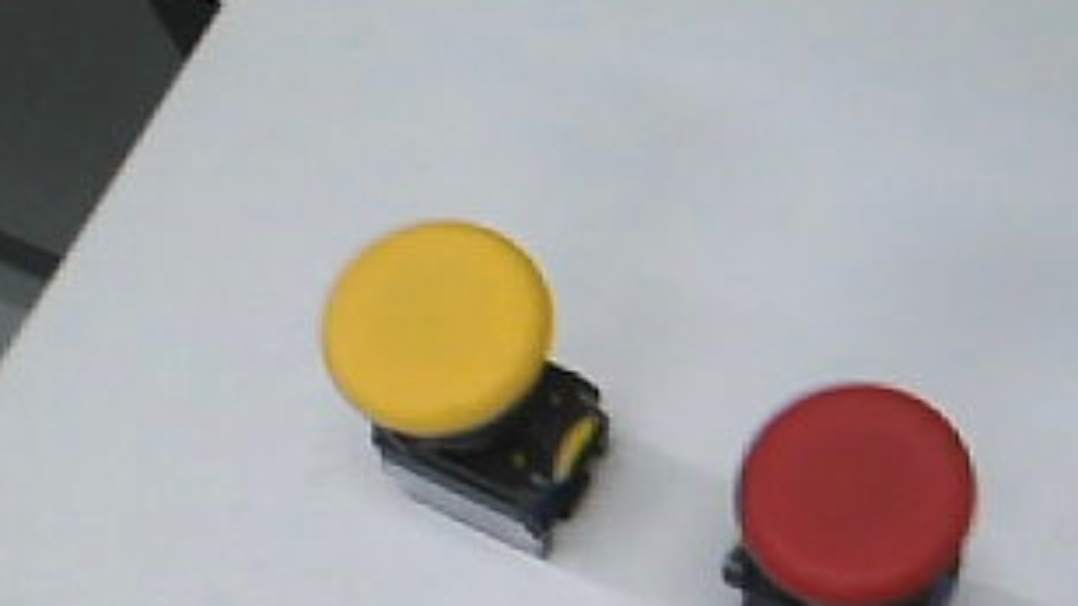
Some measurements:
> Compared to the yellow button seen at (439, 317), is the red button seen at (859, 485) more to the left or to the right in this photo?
Right
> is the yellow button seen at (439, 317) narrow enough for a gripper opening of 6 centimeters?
Yes
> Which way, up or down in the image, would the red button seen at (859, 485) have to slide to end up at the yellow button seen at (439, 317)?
Up
